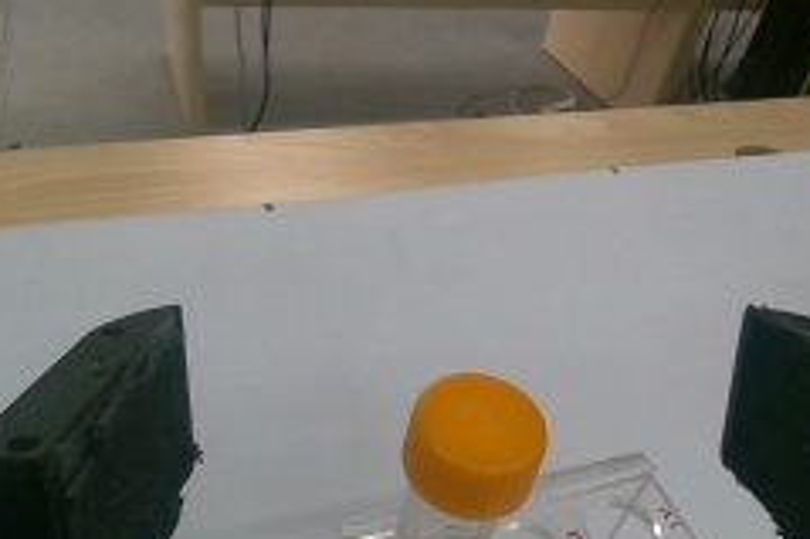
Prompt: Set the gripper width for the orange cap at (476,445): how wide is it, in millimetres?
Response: 19 mm wide.

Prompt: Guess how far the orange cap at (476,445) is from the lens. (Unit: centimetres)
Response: Looks like 10.7 cm.

